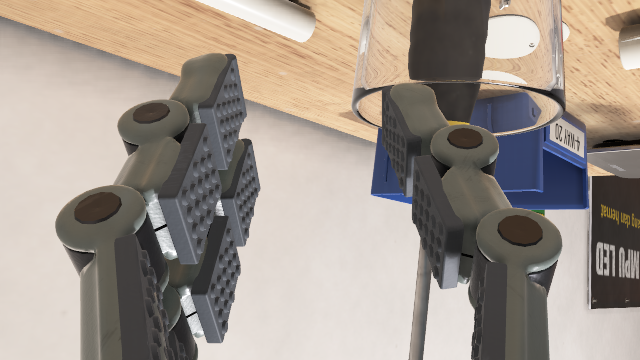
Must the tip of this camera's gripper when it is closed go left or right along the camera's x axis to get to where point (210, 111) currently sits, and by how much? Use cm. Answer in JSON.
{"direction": "left", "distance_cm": 2.3}

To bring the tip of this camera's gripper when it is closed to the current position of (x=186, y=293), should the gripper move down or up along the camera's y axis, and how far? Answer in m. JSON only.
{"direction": "down", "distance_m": 0.035}

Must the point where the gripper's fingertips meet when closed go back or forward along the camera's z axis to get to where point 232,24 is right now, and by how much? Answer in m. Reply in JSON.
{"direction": "forward", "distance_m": 0.225}

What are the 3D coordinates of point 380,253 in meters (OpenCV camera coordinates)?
(0.080, 0.097, 0.719)

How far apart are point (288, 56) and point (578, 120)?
289 millimetres

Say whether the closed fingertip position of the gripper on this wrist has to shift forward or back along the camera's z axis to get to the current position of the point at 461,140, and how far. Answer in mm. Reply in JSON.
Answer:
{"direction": "back", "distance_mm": 24}

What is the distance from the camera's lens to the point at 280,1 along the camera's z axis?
31.7cm

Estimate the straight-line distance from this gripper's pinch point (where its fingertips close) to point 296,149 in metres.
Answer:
0.470

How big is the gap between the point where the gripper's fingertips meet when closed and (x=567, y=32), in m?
0.259

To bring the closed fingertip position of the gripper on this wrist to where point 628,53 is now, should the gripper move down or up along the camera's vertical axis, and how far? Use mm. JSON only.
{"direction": "up", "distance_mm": 61}

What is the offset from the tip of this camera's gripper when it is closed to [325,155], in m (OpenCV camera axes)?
(0.008, -0.018, 0.503)

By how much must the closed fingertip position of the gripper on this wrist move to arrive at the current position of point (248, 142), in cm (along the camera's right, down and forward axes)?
(-1.9, 0.1, 0.7)

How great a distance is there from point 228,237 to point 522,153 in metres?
0.371

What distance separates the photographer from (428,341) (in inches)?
31.26

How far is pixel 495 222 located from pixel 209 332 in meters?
0.065

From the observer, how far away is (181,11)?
0.356m

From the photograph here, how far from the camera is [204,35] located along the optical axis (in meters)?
0.393

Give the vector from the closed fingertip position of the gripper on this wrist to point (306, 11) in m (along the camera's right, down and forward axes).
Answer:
(-0.007, -0.090, 0.185)

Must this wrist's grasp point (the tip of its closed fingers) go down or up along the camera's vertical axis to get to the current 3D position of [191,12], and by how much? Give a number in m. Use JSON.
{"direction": "up", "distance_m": 0.098}

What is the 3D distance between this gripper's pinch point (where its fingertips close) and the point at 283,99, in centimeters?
40.0
